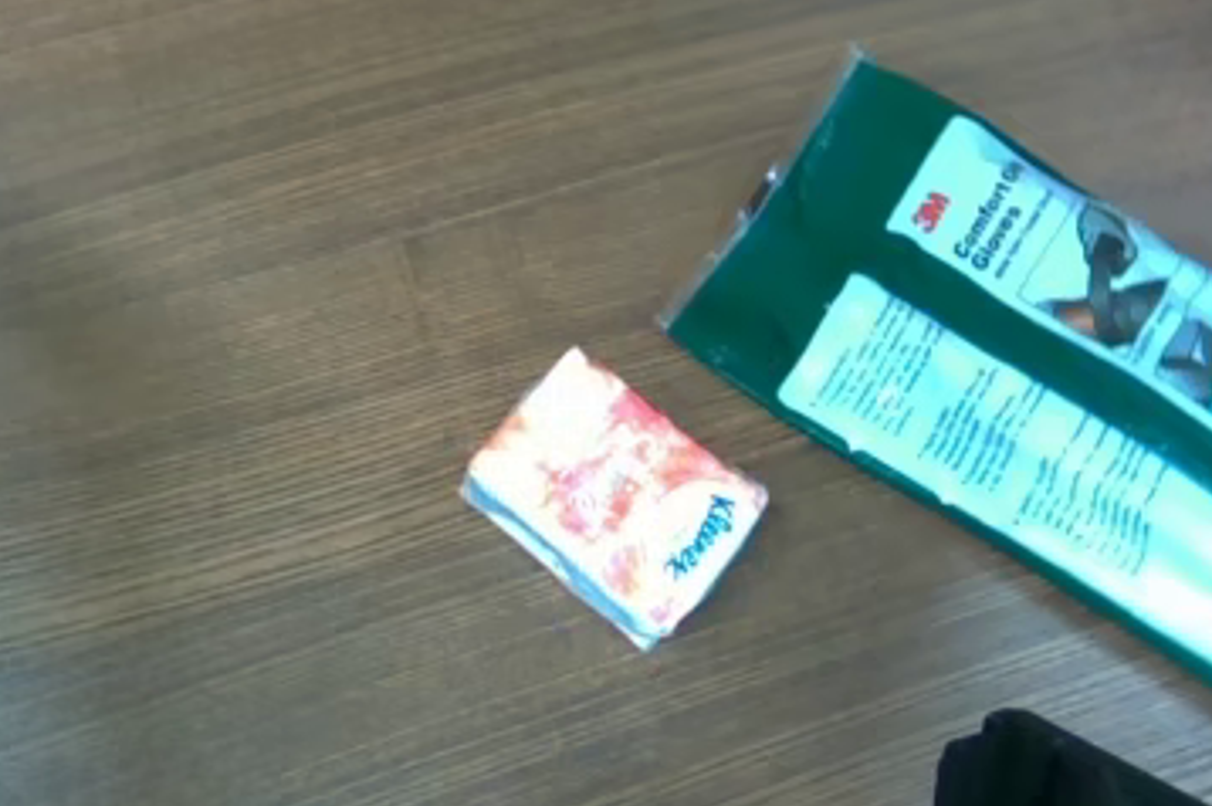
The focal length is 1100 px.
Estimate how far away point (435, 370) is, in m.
0.35
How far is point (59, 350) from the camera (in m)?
0.35
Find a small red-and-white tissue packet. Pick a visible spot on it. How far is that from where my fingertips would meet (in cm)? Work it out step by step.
Where the fingertips would meet: at (436, 768), depth ≈ 9.5 cm
Small red-and-white tissue packet: at (597, 482), depth ≈ 31.4 cm
Ahead = object depth - fingertip depth = 31.4 - 9.5 = 21.9 cm
Right of the fingertips ≈ 4.4 cm
Down from the fingertips ≈ -0.4 cm
Total distance = √(ahead² + right² + down²) = √(21.9² + 4.4² + (-0.4)²) = 22.3 cm
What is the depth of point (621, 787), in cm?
31.1
